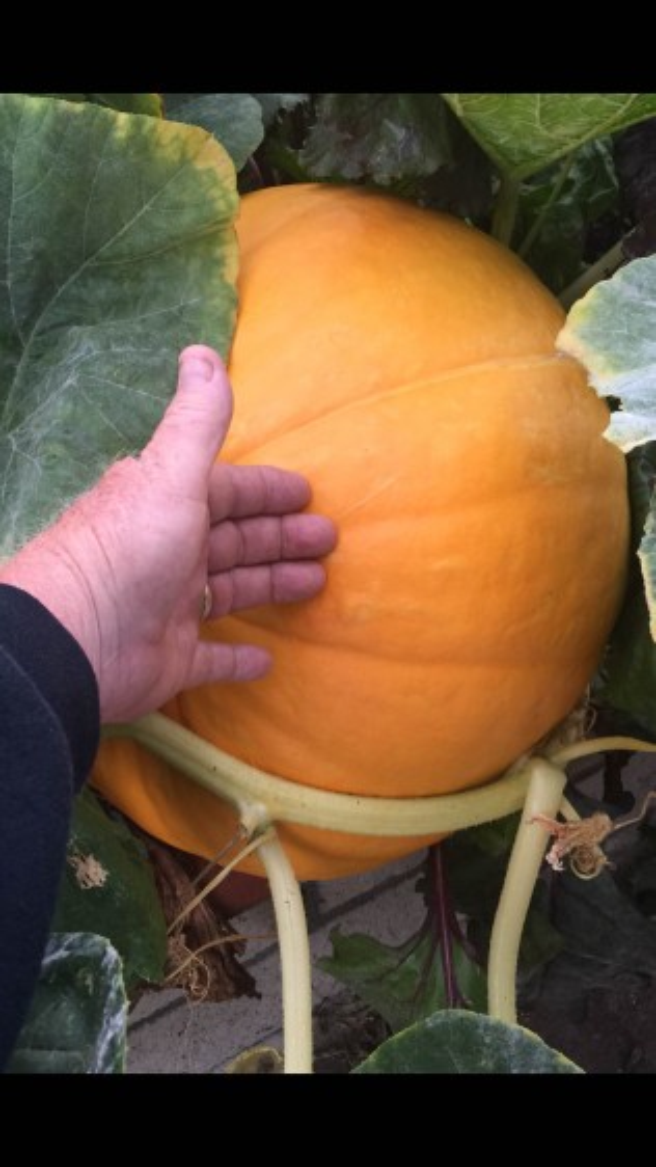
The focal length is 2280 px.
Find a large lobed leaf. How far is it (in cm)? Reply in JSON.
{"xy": [466, 1049], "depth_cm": 100.5}
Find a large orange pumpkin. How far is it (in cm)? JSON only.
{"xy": [412, 516], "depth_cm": 111.9}
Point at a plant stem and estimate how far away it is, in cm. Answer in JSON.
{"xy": [312, 800], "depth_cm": 115.8}
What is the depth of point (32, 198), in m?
1.133
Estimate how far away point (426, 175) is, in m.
1.175
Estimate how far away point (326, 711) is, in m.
1.149
